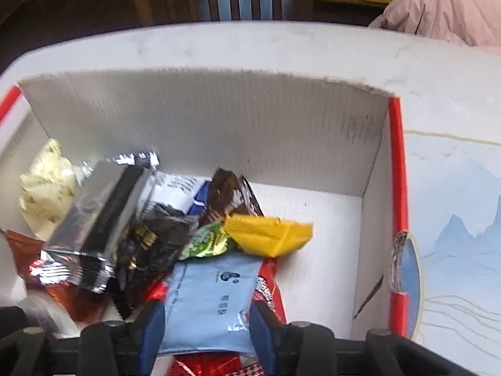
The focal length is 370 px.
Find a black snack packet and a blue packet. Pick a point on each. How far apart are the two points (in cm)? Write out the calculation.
Black snack packet: at (156, 239), depth ≈ 22.8 cm
Blue packet: at (209, 297), depth ≈ 20.4 cm
Gap across the image ≈ 4.5 cm
Depth gap = 22.8 - 20.4 = 2.4 cm
Total distance = sqrt(gap across the image^2 + depth gap^2) = sqrt(4.5^2 + 2.4^2) = 5.1 cm
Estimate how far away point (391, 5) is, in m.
0.55
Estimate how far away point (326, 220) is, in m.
0.27
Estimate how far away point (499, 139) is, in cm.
28.6
